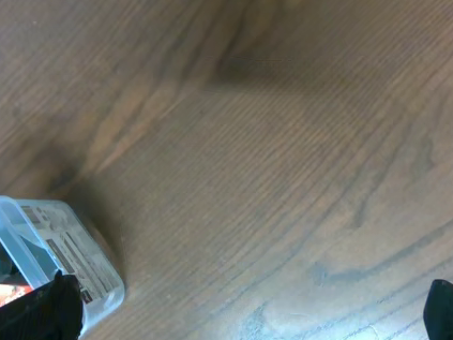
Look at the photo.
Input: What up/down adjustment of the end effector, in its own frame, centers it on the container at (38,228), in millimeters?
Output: You'd move 62 millimeters down.
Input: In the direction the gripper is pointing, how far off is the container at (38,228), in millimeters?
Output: Close to 133 millimeters.
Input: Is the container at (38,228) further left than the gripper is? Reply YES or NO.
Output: YES.
